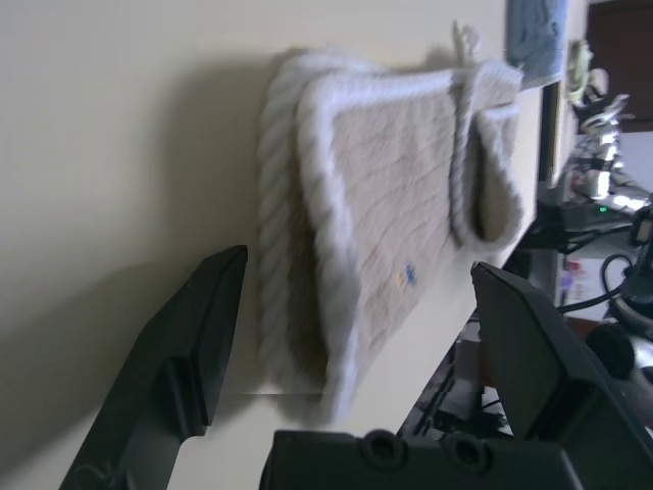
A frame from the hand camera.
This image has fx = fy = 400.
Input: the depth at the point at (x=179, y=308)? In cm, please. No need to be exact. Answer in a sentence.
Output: It's about 9cm away.
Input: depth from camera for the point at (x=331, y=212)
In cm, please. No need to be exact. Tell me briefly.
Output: About 10cm from the camera.
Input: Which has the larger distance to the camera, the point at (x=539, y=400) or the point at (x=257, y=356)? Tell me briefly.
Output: Looks like the point at (x=257, y=356).
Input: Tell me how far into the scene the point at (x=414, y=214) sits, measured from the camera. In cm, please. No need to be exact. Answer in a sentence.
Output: I'd say 21cm.
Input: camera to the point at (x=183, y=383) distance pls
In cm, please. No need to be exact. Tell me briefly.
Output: 8cm.
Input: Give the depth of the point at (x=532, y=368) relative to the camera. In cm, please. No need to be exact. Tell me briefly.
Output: Roughly 9cm from the viewpoint.
